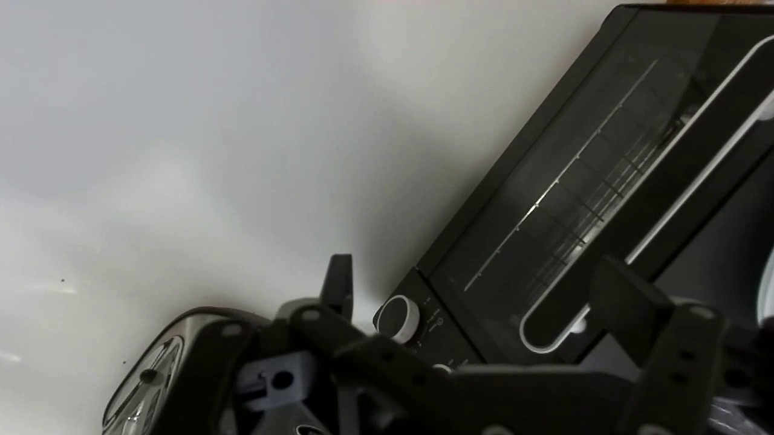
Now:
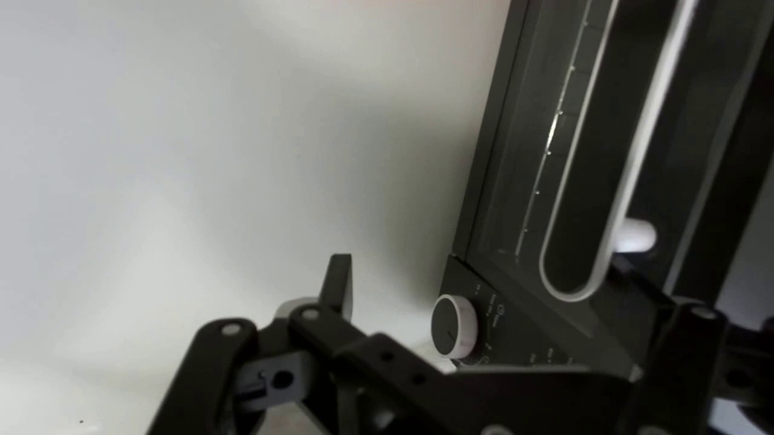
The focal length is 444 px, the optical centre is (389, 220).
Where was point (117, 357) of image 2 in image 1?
[120, 241]
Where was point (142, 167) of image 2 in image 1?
[216, 104]
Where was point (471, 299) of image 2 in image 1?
[419, 306]
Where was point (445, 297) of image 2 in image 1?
[401, 297]
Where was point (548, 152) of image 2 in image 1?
[517, 227]
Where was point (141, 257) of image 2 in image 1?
[180, 171]
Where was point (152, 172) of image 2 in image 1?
[222, 112]
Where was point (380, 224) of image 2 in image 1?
[372, 223]
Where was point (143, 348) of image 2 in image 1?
[145, 243]
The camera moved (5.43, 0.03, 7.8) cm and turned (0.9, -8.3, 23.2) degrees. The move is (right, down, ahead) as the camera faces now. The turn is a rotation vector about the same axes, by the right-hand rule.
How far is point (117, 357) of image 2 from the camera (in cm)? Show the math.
Same point in image 1: (120, 241)
Lens distortion: small
Without the rotation = (120, 241) rotated by (-0.9, 8.3, -23.2) degrees = (228, 331)
Disparity in x = 228 − 117 = 111 px
Pixels from centre = 228 − 389 = -161 px
Depth = (focal length × move right − pixels from centre × move ahead) / disparity = (444 × 5.43 − (-161) × 7.8) / 111 = (2410.92 − (-1255.8)) / 111 = 3666.72 / 111 = 33.0 cm
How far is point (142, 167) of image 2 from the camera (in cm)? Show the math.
Same point in image 1: (216, 104)
Lens distortion: small
Without the rotation = (216, 104) rotated by (-0.9, 8.3, -23.2) degrees = (257, 178)
Disparity in x = 257 − 142 = 115 px
Pixels from centre = 257 − 389 = -132 px
Depth = (focal length × move right − pixels from centre × move ahead) / disparity = (444 × 5.43 − (-132) × 7.8) / 115 = (2410.92 − (-1029.6)) / 115 = 3440.52 / 115 = 29.9 cm
